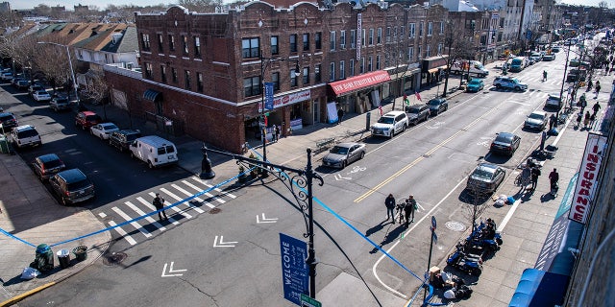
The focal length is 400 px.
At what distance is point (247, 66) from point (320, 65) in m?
9.74

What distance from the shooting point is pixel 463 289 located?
15672mm

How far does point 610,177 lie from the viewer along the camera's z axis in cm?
623

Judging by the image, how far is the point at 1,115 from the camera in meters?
40.3

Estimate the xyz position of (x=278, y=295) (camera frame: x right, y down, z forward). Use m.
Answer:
(-1.17, 5.64, 16.03)

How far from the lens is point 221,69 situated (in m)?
31.8

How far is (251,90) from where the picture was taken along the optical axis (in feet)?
107

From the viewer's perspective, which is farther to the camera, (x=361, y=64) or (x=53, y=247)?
(x=361, y=64)

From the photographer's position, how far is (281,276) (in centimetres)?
1712

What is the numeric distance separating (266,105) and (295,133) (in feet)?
25.0

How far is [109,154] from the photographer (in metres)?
32.9

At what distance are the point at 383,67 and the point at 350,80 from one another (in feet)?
27.8

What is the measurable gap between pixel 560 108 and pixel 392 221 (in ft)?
106

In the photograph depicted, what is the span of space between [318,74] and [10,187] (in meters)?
26.3

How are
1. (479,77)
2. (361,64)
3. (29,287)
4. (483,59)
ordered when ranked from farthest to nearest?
(483,59) > (479,77) > (361,64) > (29,287)

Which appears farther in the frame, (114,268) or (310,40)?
(310,40)

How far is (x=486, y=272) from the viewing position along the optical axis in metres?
17.0

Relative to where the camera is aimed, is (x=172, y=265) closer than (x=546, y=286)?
No

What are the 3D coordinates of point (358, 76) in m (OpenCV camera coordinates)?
(5.64, -8.49, 44.22)

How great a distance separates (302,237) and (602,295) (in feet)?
54.5

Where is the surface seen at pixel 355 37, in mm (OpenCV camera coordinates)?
(5027, -12237, 42594)

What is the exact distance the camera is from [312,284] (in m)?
11.1

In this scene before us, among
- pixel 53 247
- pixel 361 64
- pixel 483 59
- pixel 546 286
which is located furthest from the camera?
pixel 483 59
